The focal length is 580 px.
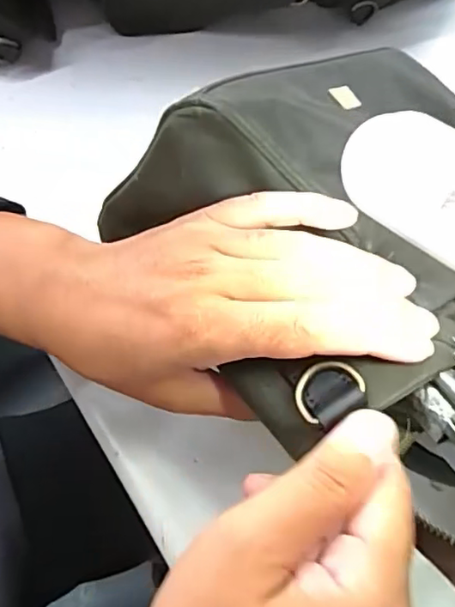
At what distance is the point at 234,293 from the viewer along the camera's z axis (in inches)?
9.12

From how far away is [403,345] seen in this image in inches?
8.98

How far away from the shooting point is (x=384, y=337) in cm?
22.6

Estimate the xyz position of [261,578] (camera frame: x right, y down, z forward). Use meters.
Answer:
(0.010, 0.082, 0.171)

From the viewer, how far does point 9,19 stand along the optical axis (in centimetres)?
50.1

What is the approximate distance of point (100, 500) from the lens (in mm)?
486

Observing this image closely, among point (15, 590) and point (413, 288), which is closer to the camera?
point (413, 288)

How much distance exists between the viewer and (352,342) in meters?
0.221

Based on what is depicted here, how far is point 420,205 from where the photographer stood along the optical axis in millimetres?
128

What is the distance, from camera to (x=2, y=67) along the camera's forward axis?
1.776 ft

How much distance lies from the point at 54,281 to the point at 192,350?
0.255 feet

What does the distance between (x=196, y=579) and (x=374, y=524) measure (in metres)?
0.059

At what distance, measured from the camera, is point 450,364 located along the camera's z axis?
22.7 cm

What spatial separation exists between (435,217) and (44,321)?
18.9cm

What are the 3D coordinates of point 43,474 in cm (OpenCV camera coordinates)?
(-15.1, 14.1, 47.6)

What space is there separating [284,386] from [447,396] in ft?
0.214

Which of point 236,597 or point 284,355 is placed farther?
point 284,355

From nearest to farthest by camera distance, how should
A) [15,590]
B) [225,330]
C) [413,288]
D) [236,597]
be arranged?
1. [236,597]
2. [225,330]
3. [413,288]
4. [15,590]

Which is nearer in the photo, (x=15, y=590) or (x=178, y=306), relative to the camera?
(x=178, y=306)

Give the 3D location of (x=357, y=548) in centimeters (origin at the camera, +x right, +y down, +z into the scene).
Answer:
(4.1, 7.6, 18.0)

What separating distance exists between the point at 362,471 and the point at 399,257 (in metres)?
0.102

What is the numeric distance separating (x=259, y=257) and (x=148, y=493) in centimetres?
17.7

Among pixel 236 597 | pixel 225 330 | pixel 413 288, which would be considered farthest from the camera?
pixel 413 288
